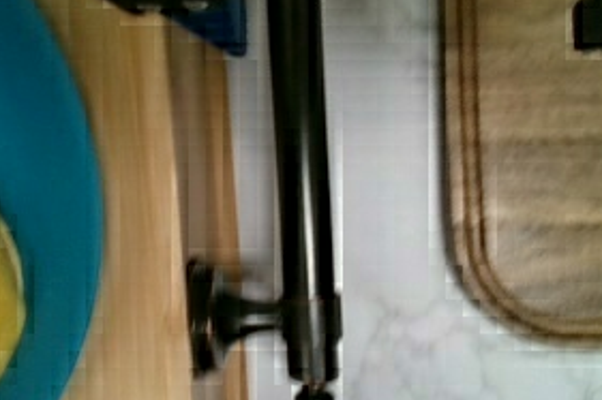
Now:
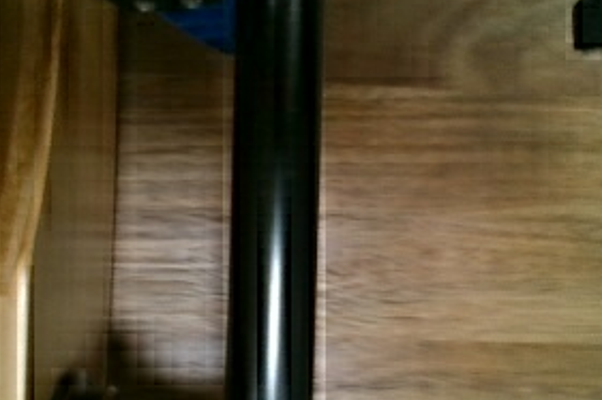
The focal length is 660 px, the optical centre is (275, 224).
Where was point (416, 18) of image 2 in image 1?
out of view
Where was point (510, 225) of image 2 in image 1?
out of view
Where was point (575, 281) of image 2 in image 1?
out of view
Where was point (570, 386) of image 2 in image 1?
out of view
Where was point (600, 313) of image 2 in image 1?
out of view
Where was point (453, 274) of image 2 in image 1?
out of view
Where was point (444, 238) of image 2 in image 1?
out of view
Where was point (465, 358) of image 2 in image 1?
out of view
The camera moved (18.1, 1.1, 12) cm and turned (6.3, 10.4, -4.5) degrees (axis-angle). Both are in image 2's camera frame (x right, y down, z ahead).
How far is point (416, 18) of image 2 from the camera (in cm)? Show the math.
Same point in image 1: out of view, so can't triangulate
Depth ≈ 22.8 cm
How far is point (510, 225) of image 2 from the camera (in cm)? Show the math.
Same point in image 1: out of view, so can't triangulate
Depth ≈ 22.9 cm
